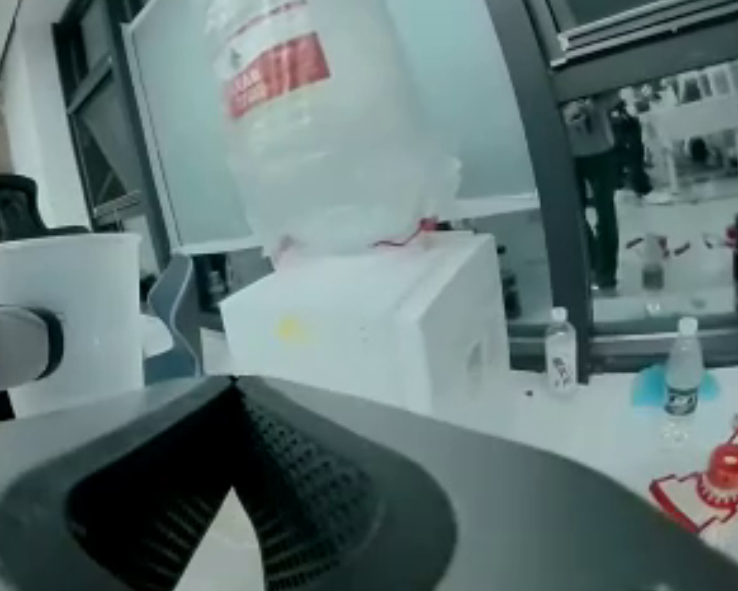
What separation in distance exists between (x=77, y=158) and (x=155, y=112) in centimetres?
109.0

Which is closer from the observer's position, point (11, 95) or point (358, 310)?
point (358, 310)

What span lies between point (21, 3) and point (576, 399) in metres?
3.324

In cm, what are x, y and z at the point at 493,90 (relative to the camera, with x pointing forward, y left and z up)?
(85.6, -32.0, 46.5)

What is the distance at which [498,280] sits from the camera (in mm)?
577

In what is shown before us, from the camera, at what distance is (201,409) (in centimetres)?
9.6

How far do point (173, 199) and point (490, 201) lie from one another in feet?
4.682

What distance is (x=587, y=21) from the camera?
760 millimetres

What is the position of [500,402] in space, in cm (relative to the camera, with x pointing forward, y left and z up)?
(59.8, -19.6, -15.8)

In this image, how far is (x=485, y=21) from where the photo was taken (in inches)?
30.79

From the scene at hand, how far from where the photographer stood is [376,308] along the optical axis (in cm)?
38.5

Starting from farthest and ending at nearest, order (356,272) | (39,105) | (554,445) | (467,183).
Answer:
(39,105)
(467,183)
(554,445)
(356,272)

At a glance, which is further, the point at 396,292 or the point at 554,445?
the point at 554,445

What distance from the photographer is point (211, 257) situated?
5.738ft

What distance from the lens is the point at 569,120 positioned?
798 mm

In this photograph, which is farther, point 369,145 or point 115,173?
point 115,173

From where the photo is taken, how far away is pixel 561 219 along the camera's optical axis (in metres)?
0.828

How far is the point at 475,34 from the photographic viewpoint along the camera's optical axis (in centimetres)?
81.0

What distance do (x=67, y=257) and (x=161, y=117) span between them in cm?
180.1

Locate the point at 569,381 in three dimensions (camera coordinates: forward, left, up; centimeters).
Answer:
(85.4, -43.0, -19.2)

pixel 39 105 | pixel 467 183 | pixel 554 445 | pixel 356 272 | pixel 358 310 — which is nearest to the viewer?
pixel 358 310

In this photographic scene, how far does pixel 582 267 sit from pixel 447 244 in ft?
1.634

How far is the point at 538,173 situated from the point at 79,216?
8.563 ft
